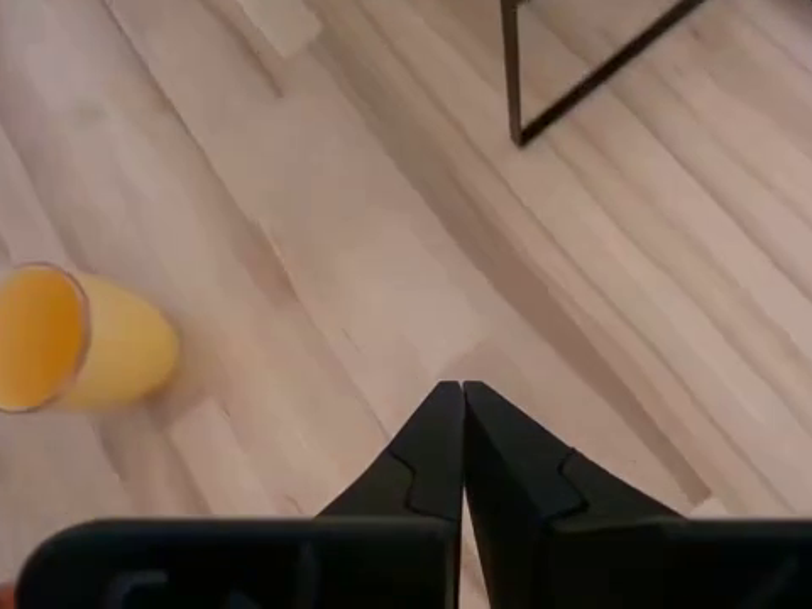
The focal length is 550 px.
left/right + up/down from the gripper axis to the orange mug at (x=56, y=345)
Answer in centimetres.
Go 24 cm to the left and 9 cm down.

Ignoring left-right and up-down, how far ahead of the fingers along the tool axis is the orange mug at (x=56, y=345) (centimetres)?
22 cm forward.

